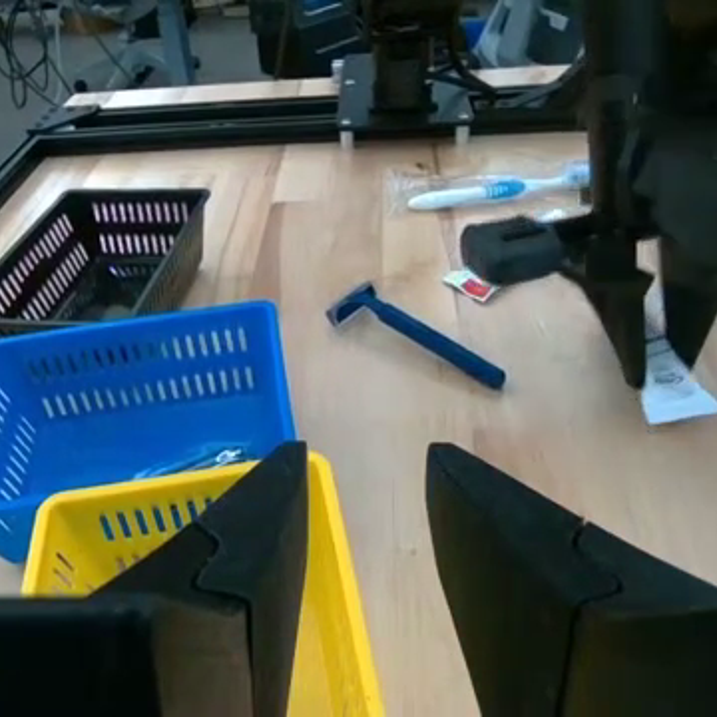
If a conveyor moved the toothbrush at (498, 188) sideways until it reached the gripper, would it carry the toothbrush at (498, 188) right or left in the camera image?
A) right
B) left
B)
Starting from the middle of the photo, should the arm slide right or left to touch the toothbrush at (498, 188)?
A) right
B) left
A)
